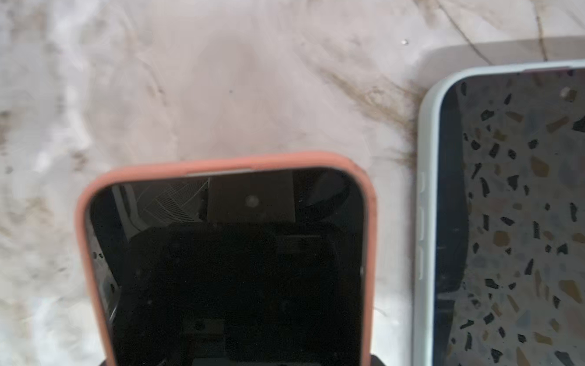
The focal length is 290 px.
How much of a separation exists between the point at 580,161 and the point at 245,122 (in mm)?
117

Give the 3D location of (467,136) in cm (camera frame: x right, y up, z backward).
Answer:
(5.8, 1.4, -11.5)

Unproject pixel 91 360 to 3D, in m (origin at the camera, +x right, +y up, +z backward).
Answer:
(-0.086, -0.071, -0.110)

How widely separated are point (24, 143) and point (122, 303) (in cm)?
8.4

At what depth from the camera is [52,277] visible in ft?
0.35

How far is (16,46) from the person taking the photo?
0.339 feet

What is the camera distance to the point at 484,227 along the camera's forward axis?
0.385 ft

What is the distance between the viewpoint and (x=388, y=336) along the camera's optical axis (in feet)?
0.41

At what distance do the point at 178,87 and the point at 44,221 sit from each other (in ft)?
0.25

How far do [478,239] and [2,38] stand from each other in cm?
19.2

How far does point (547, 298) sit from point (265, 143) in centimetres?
11.6

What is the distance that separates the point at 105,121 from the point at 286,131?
72 millimetres

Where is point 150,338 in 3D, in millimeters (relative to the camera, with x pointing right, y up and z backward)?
(-40, -40, -74)

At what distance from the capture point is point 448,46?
125mm

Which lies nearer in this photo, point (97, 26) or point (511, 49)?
point (97, 26)

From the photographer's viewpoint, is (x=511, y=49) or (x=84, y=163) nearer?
(x=84, y=163)

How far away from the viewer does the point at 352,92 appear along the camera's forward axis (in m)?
0.12

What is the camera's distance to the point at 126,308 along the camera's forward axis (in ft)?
0.23

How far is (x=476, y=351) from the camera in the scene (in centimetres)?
11.9

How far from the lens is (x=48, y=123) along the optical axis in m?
0.11
